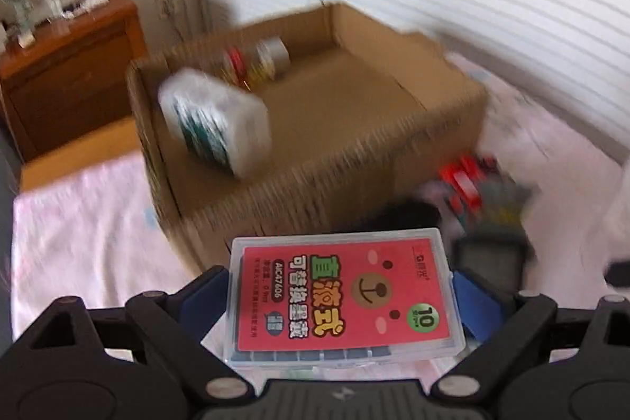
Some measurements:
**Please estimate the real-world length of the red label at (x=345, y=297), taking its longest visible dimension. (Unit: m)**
Somewhere around 0.073 metres.

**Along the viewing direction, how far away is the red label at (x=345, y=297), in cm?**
About 13.7 centimetres from the camera.

